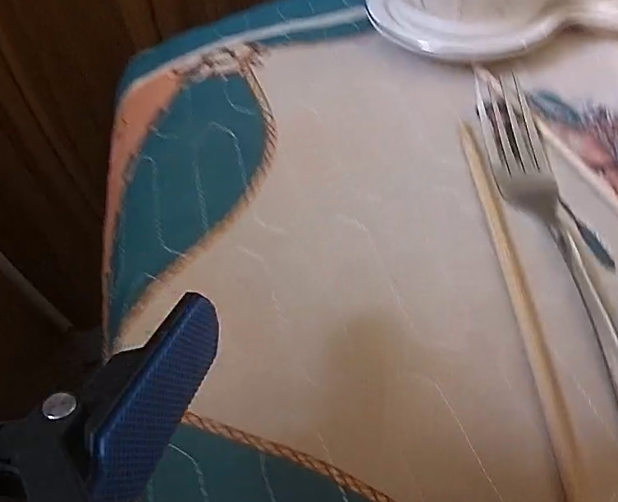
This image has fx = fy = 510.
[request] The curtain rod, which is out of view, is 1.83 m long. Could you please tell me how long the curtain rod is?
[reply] It is 1.83 m long.
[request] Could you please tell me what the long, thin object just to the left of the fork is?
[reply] It is a thin, light wooden stick that looks like a chopstick.
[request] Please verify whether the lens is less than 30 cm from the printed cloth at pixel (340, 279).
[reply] yes
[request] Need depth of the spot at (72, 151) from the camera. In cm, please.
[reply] 46.0 cm
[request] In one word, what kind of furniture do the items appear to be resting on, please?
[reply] Table
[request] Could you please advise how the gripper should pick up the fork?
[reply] Grasp it gently by the handle, keeping clear of the tines.
